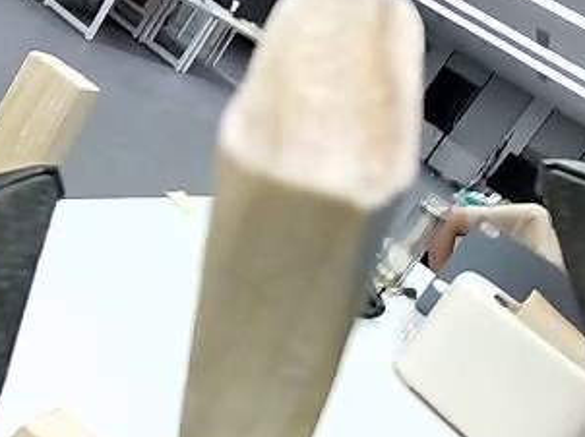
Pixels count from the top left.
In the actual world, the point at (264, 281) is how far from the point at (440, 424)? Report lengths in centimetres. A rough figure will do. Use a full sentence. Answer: The 3D distance between the point at (264, 281) and the point at (440, 424) comes to 78 centimeters.
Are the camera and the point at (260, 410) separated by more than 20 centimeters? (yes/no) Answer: No.
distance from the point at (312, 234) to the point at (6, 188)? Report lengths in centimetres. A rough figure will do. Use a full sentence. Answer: The distance separating the point at (312, 234) and the point at (6, 188) is roughly 5 centimeters.
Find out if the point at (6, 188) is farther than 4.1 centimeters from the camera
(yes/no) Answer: Yes.
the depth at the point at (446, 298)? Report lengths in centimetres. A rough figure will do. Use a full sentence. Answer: Looking through the camera, the point at (446, 298) is about 79 centimeters away.
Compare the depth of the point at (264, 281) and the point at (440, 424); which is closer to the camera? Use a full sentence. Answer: Weighing the point at (264, 281) against the point at (440, 424) for camera distance, the nearer is the point at (264, 281).
